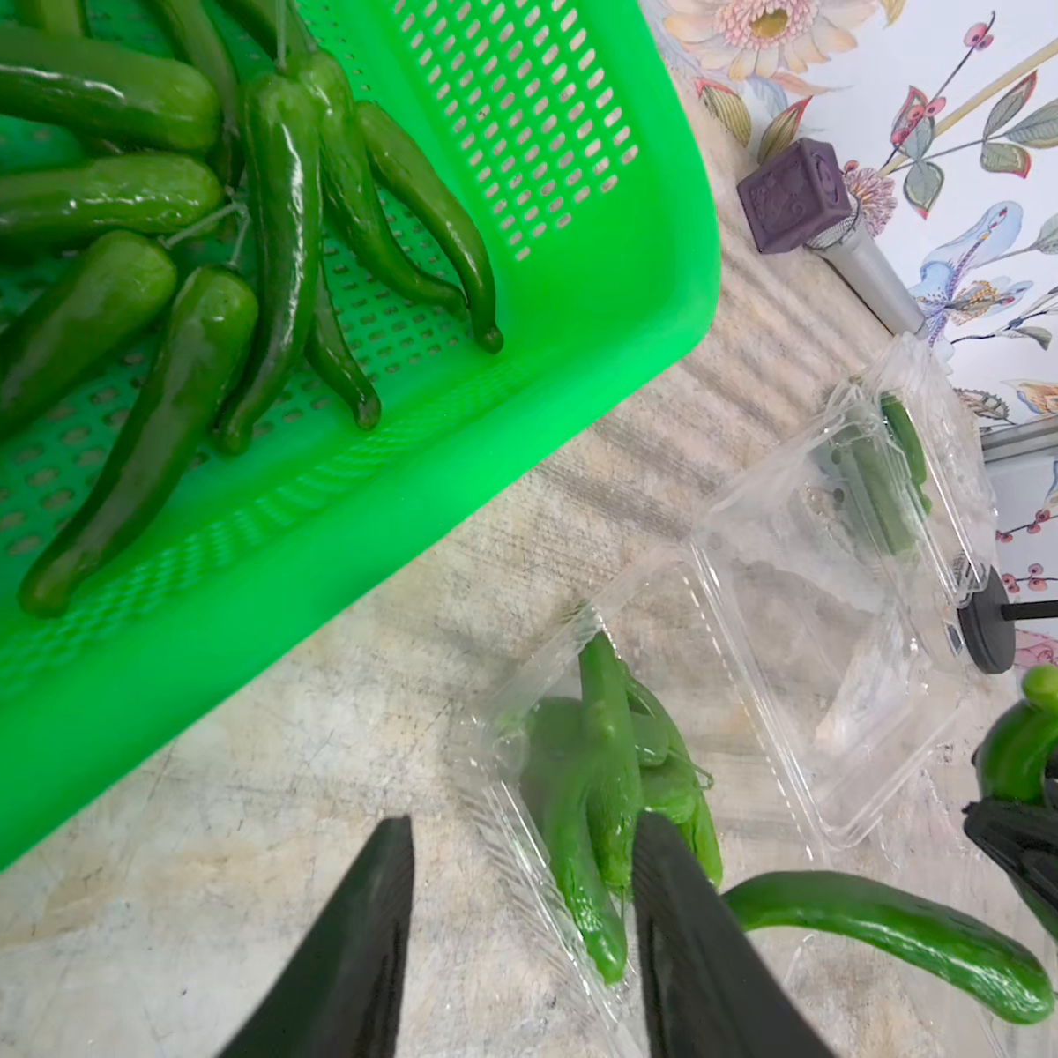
Someone wants to drag the dark purple cube @ (x=792, y=196) to the green basket @ (x=527, y=85). Do they drag it right or left in the picture? Return JSON. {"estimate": "left"}
From the camera's point of view, does the dark purple cube @ (x=792, y=196) need to move closer or farther to get to the green basket @ (x=527, y=85)? Return JSON. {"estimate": "closer"}
Fingers open to 20 centimetres. Is the dark purple cube @ (x=792, y=196) narrow enough for them? Return JSON. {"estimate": true}
